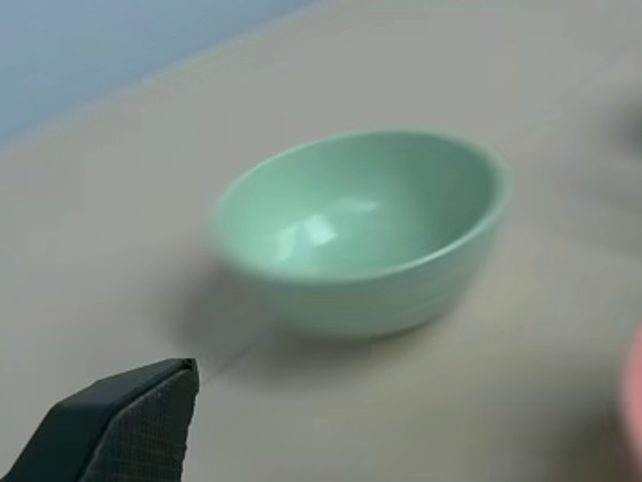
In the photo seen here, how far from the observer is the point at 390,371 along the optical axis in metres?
0.300

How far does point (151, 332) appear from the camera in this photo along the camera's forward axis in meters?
0.361

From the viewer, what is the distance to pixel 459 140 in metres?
0.352

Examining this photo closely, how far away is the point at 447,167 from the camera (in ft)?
1.158

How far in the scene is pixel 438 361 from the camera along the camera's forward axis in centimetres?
29.8

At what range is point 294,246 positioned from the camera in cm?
36.7

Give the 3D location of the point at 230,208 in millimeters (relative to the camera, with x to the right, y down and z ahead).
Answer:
(-43, -15, 345)

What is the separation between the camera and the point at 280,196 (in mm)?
373

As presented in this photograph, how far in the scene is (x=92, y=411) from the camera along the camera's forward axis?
2.96 inches

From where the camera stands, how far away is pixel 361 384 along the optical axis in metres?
0.298
